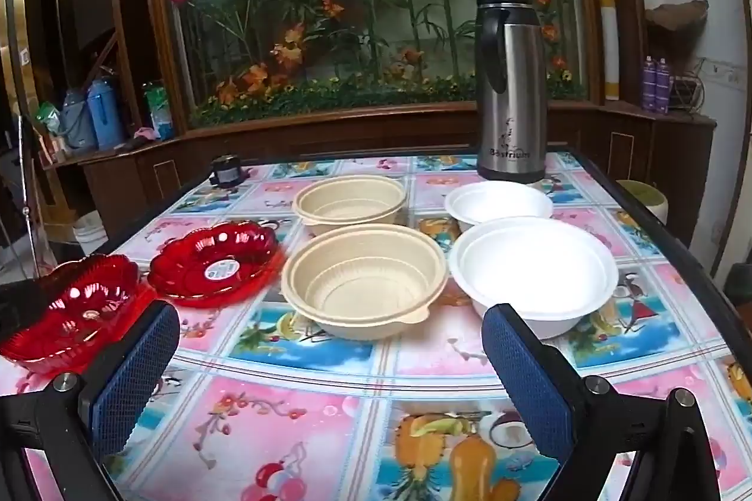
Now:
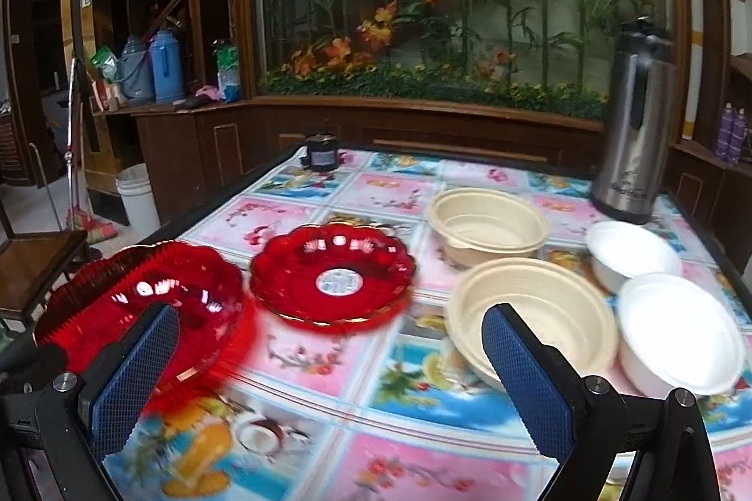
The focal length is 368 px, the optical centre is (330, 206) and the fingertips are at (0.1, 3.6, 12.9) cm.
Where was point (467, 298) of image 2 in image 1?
[304, 264]
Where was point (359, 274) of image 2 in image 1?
[238, 261]
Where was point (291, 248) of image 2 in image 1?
[186, 249]
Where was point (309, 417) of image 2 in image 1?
[183, 368]
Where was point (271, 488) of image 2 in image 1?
[150, 420]
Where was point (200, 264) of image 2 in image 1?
[113, 269]
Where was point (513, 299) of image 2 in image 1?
[362, 261]
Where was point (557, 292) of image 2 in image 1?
[399, 248]
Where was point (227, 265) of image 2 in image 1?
[131, 266]
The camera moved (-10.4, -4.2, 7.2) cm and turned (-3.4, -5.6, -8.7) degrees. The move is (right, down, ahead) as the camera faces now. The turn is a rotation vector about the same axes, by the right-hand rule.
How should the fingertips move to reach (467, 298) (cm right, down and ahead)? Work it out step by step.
In image 1: (304, 264)
Lens distortion: too large to triangulate
Estimated depth ≈ 28.1 cm
Right of the camera ≈ 11.3 cm
Down from the camera ≈ 7.5 cm
From the fingertips = (right, down, depth) - fingertips = (11.3, 7.5, 28.1) - (0.1, 3.6, 12.9) = (11.2, 3.9, 15.2) cm
Between the fingers? no
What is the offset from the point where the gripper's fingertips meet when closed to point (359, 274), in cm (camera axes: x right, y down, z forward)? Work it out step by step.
In image 1: (238, 261)
Lens distortion: small
With the camera's turn undone = (238, 261) rotated by (3.4, 5.6, 8.7) degrees = (270, 227)
Disparity in x = 270 - 359 = -89 px
Pixels from centre = 270 - 330 = -60 px
Depth = (focal length * move right - pixels from centre * move ahead) / disparity = (368 * (-10.4) - (-60) * 7.2) / (-89) = (-3827.2 - (-432)) / (-89) = -3395.2 / (-89) = 38.1 cm
Right of the camera = (x - centre x) * depth / focal length = (359 - 330) * 38.1 / 368 = 3.0 cm
Down from the camera = (y - centre y) * depth / focal length = (274 - 206) * 38.1 / 368 = 7.0 cm
From the fingertips = (right, down, depth) - fingertips = (3.0, 7.0, 38.1) - (0.1, 3.6, 12.9) = (2.9, 3.4, 25.2) cm
Between the fingers? no
